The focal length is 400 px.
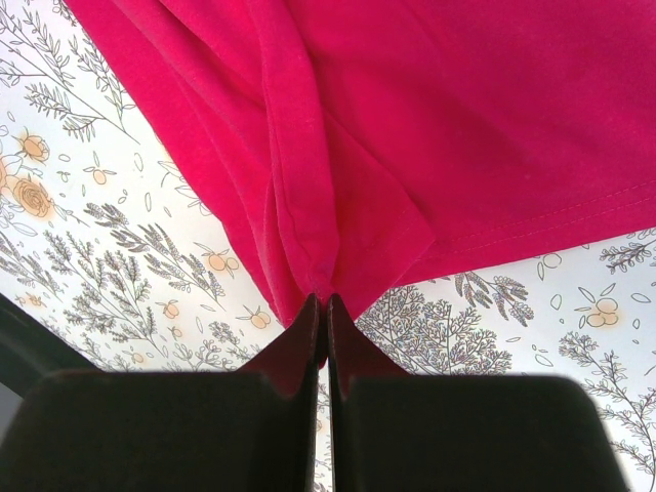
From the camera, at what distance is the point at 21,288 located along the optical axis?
0.318 metres

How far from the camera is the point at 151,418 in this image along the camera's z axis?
0.031 meters

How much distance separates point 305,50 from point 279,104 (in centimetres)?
2.6

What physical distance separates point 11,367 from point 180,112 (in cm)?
32.8

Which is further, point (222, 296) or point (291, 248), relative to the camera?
point (222, 296)

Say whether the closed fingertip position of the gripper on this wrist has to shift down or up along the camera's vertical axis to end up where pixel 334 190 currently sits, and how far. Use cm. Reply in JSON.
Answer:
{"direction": "up", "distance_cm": 4.8}

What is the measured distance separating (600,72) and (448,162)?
6.5 centimetres

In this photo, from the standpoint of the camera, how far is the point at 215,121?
8.01 inches

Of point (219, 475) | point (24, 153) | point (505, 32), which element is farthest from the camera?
point (24, 153)

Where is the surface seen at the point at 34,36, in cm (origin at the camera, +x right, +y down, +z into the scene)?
(-16.0, -11.6, 21.6)

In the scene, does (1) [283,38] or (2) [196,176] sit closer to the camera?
(1) [283,38]

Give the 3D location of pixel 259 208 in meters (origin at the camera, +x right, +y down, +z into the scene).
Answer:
(-0.035, -0.021, 0.206)

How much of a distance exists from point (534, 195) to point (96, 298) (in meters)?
0.298

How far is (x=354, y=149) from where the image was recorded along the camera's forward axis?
0.191 m

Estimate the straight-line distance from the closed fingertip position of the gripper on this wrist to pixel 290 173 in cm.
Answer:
6.1

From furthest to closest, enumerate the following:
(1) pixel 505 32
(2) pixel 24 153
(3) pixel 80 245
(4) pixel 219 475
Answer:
1. (3) pixel 80 245
2. (2) pixel 24 153
3. (1) pixel 505 32
4. (4) pixel 219 475

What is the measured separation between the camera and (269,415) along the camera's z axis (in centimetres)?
4.1

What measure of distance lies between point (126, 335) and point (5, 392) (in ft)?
0.672

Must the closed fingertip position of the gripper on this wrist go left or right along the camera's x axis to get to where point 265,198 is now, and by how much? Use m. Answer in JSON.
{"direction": "left", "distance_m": 0.028}

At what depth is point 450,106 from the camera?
17.4 centimetres

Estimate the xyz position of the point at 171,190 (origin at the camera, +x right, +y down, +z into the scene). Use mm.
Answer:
(-92, -36, 237)

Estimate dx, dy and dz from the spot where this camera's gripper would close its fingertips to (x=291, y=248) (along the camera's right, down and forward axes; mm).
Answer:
(-14, -20, 21)

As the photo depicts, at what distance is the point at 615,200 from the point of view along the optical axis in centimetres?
17.4

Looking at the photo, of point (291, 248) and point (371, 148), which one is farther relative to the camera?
point (371, 148)

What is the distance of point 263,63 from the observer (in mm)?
174

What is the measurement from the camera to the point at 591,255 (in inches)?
7.46

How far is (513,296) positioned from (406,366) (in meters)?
0.078
